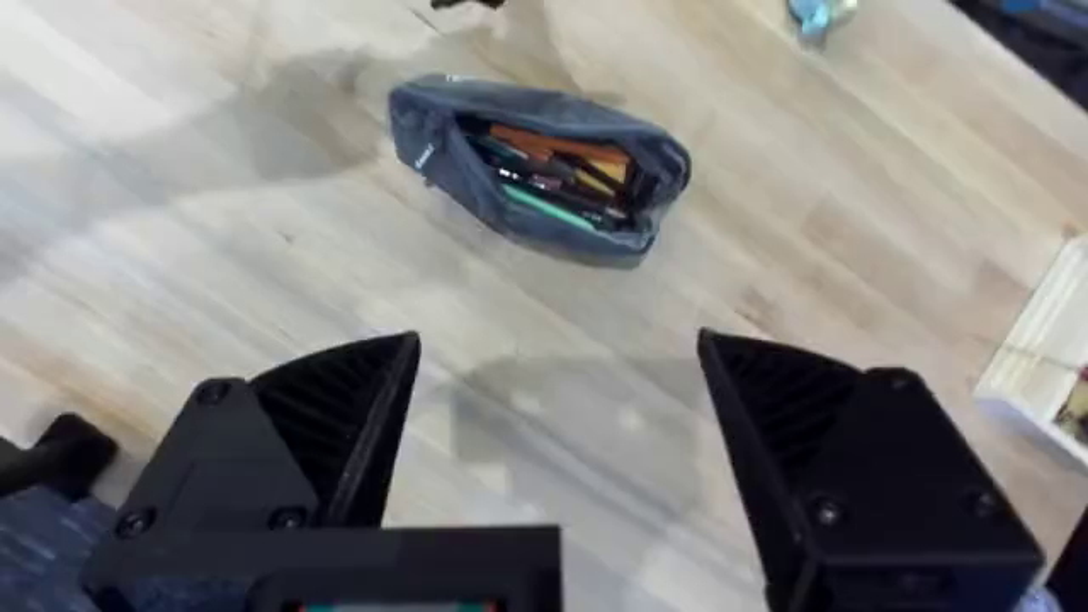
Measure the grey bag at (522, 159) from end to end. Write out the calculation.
True size ≈ 22.9 cm
Edges: (389, 112), (665, 210)
Size in the image = sqrt((665 - 389)^2 + (210 - 112)^2) = 293 px
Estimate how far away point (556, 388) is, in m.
0.514
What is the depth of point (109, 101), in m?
0.482
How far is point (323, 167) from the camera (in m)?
0.500
